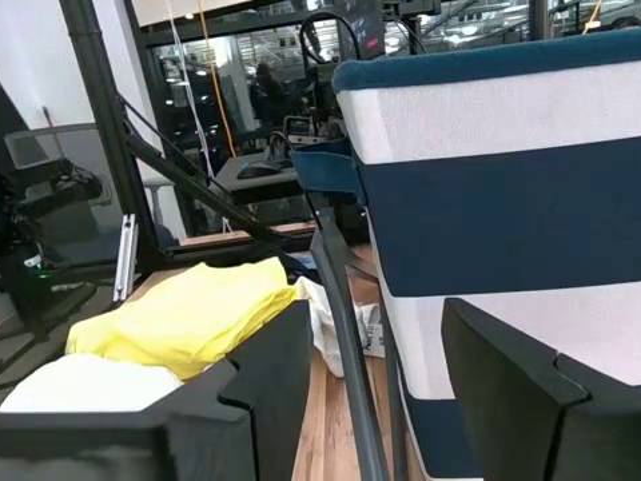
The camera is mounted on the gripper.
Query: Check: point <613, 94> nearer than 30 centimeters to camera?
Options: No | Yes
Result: Yes
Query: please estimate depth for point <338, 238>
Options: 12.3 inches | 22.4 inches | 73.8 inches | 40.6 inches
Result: 12.3 inches
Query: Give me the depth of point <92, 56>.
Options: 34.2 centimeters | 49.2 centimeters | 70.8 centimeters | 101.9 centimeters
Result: 70.8 centimeters
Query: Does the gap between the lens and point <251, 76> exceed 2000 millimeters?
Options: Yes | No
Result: Yes
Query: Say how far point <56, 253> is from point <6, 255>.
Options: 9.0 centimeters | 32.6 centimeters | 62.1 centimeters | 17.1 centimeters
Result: 9.0 centimeters
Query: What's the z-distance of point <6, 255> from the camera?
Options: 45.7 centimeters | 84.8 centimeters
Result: 84.8 centimeters
